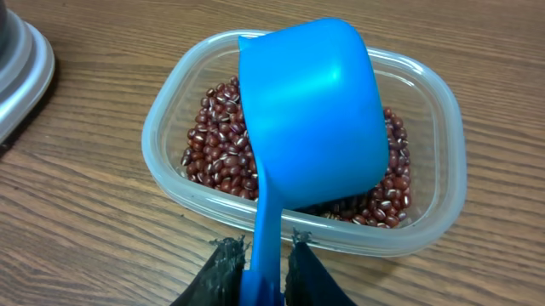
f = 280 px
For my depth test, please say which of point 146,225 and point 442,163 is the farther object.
Point 146,225, I'd say.
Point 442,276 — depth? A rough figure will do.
That's 171 millimetres.
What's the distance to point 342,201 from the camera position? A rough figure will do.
About 150 millimetres.
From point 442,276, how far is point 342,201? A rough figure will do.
I'd say 88 millimetres.
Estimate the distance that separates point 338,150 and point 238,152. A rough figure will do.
It's about 68 millimetres.
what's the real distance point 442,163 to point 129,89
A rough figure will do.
Roughly 248 millimetres.
